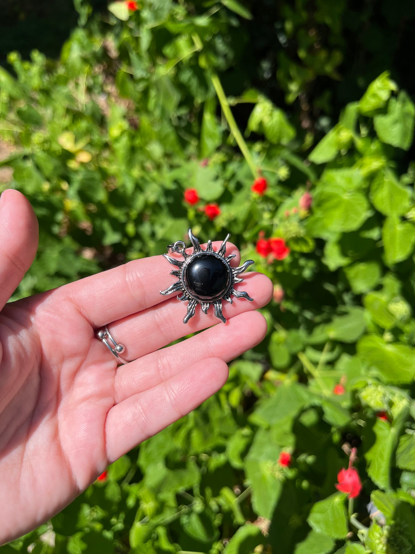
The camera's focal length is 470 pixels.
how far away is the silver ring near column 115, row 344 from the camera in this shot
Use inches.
Approximately 8.0 inches.
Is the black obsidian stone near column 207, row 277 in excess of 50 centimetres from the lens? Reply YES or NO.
NO.
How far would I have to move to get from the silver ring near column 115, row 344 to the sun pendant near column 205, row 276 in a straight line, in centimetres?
Approximately 5.0 centimetres.
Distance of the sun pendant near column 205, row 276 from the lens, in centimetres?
Approximately 19.2 centimetres.
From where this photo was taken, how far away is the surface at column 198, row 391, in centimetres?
Approximately 18.8 centimetres.
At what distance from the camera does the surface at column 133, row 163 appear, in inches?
Approximately 10.9 inches.
